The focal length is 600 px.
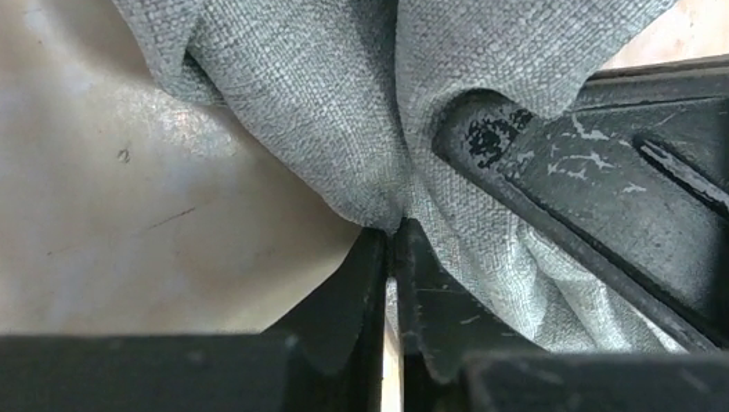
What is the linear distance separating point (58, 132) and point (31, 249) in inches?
0.78

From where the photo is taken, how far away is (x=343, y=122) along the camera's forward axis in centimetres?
11.8

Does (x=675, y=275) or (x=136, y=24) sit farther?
(x=675, y=275)

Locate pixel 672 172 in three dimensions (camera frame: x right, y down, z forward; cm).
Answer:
(5.5, -0.6, 10.4)

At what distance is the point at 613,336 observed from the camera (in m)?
0.162

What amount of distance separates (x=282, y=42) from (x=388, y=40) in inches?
1.05

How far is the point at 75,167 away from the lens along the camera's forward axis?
101mm

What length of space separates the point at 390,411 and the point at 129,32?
7.4cm

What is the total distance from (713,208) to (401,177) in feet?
0.206

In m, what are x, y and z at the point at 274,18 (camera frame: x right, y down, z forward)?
(-0.016, -0.033, 0.103)

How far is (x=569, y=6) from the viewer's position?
0.286ft

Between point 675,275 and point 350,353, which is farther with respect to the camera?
point 675,275

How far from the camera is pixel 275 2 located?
102 millimetres

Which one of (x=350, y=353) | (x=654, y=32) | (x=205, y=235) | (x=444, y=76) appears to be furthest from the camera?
(x=654, y=32)

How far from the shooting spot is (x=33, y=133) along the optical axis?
9.5 cm

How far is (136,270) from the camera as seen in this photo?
0.114m

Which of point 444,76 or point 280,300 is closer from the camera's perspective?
point 444,76

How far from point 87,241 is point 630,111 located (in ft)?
0.321

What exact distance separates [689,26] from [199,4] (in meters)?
0.239

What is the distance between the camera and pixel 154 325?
0.121 m

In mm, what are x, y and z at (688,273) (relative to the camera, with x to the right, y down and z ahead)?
(60, 12, 109)

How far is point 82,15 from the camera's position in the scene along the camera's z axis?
9.3cm

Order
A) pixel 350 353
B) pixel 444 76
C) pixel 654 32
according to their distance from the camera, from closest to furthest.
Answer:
pixel 350 353 → pixel 444 76 → pixel 654 32
